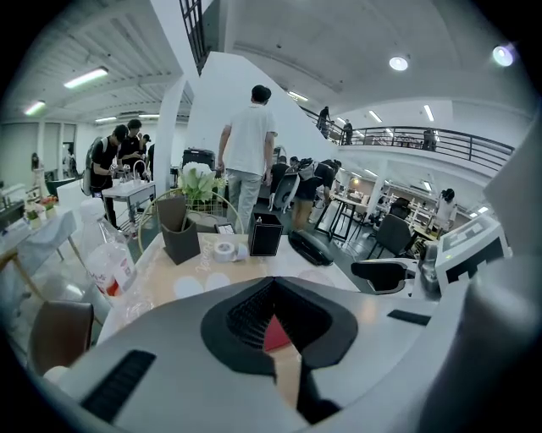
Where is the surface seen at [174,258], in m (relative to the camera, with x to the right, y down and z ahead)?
(-0.254, 0.110, 0.275)

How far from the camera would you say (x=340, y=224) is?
103.89 inches

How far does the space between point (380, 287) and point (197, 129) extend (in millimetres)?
3131

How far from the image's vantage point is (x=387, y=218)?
4.179ft

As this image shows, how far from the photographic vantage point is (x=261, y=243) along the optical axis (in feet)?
1.231

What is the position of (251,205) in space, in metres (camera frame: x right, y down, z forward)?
(-0.193, -0.103, 1.173)

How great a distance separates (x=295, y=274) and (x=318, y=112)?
19.976ft

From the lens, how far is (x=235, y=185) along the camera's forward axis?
1.139 m

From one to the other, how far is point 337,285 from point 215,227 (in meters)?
0.590

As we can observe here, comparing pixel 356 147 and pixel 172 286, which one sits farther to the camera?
pixel 356 147

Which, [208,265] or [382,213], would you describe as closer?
[208,265]

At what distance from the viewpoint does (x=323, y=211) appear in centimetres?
229.2

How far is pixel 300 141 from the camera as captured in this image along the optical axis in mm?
3093

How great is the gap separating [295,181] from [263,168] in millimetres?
462

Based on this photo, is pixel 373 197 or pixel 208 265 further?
pixel 373 197

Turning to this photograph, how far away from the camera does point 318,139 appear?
10.684 feet

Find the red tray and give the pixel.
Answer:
(273,336)

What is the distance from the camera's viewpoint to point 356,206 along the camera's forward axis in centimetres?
215.4
